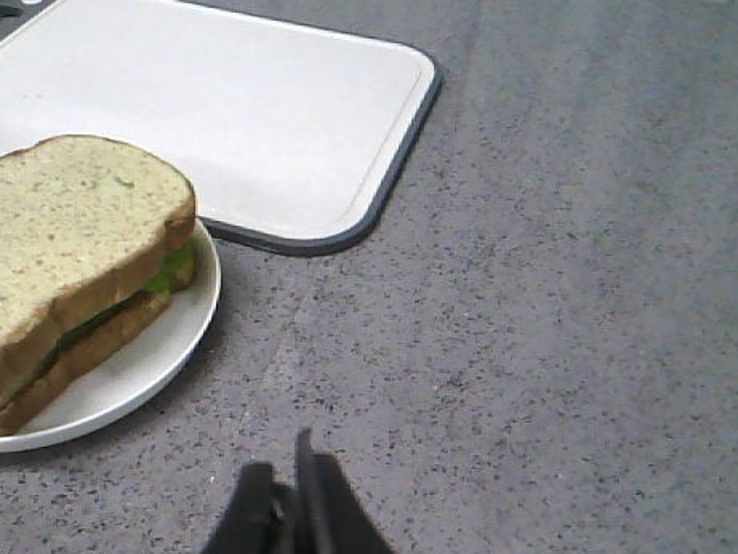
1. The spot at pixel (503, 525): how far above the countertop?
0.000 meters
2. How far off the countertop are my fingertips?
0.176 meters
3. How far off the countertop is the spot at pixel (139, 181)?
0.064 meters
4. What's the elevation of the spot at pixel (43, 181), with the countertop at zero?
0.062 meters
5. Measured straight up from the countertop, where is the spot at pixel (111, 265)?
0.067 meters
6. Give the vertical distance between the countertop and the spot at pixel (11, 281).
0.065 meters
